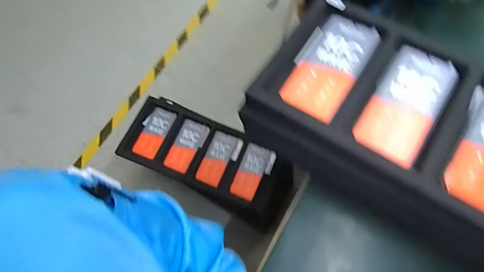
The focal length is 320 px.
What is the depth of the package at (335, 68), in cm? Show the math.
Opposite edges: (358, 22), (302, 111)
Physical span ≈ 15.1 cm
Apparent span = √((358 - 302)² + (111 - 22)²) = 105 px
Distance from the camera = focal length × physical span / apparent span = 320 × 15.1 / 105 = 46.0 cm
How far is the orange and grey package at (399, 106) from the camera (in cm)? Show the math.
Opposite edges: (433, 55), (378, 153)
Physical span ≈ 15.1 cm
Apparent span = √((433 - 378)² + (153 - 55)²) = 112 px
Distance from the camera = focal length × physical span / apparent span = 320 × 15.1 / 112 = 43.1 cm
